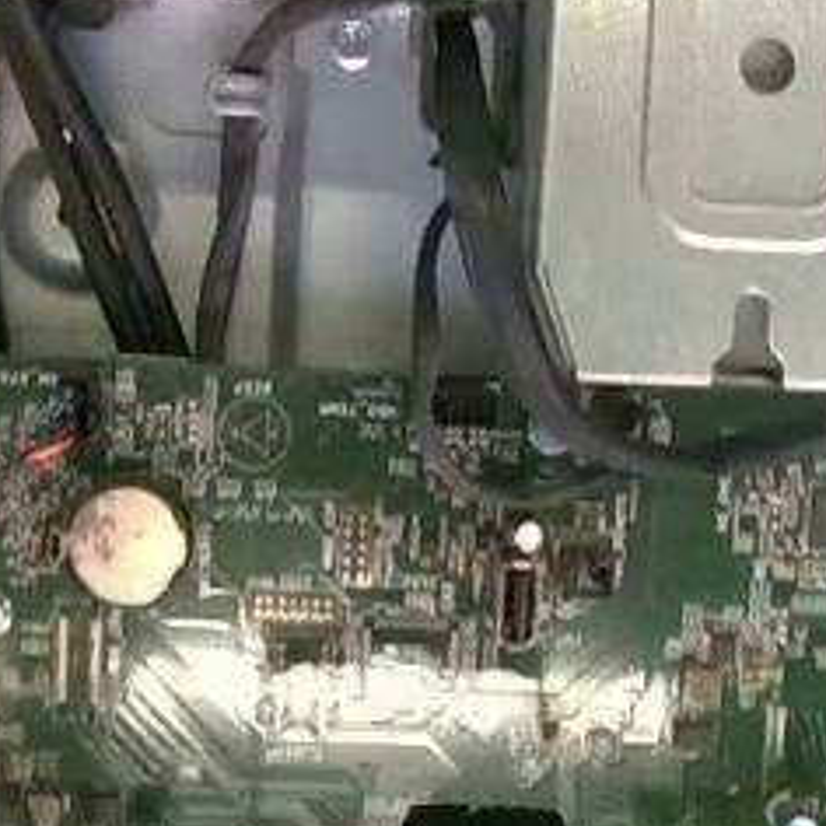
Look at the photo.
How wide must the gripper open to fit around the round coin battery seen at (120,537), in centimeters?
2.1 cm
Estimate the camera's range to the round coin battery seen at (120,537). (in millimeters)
234 mm
